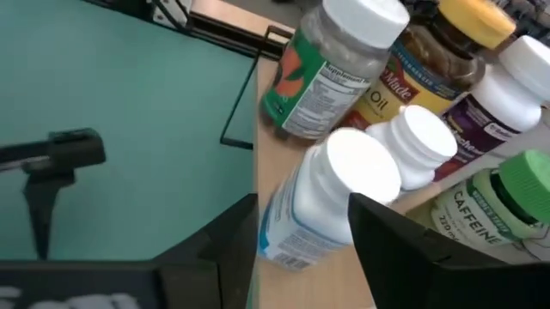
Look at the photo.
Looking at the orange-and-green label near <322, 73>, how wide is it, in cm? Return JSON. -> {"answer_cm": 5.4}
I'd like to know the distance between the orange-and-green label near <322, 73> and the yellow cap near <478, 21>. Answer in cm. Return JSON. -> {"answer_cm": 9.8}
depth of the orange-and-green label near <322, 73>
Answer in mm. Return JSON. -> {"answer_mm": 168}
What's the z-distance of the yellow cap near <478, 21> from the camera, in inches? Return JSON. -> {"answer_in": 6.5}
